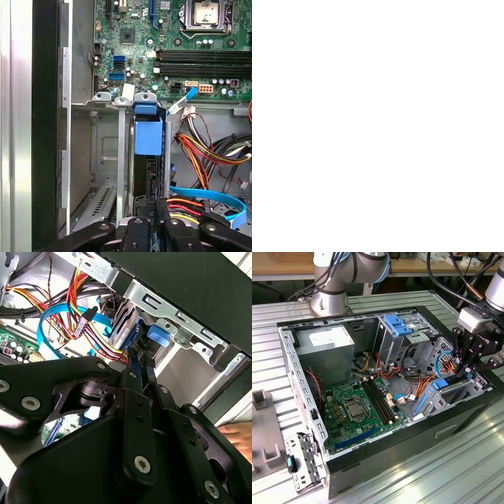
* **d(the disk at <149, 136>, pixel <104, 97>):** 5 cm.
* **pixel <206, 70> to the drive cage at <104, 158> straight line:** 20 cm.
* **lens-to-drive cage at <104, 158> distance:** 33 cm.
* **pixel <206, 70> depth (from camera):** 29 cm.
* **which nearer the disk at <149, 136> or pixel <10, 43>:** The disk at <149, 136>.
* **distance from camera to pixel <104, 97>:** 16 cm.
